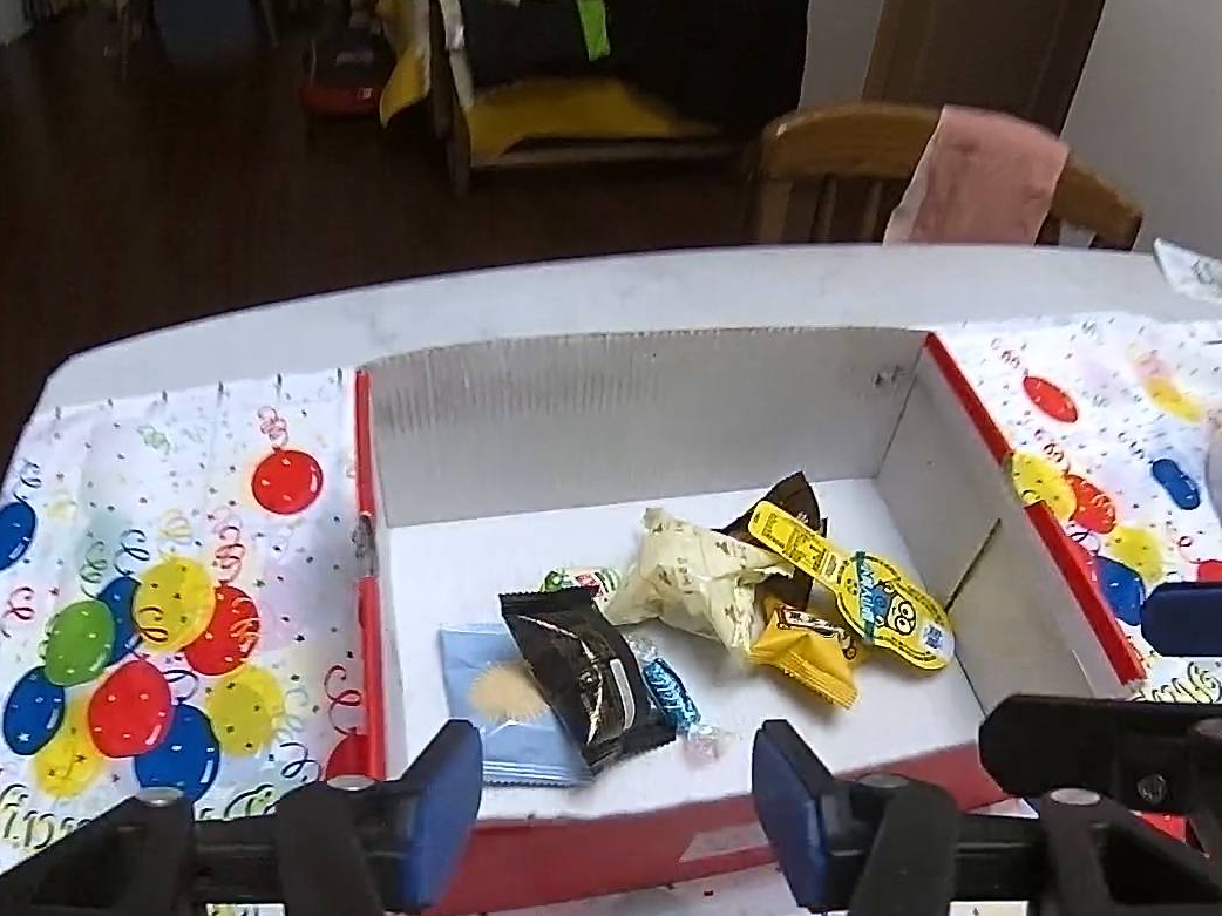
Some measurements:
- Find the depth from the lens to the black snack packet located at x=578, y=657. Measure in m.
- Approx. 0.358 m
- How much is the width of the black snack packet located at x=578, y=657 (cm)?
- Approx. 4.0 cm
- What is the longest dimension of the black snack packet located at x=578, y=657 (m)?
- Approx. 0.079 m
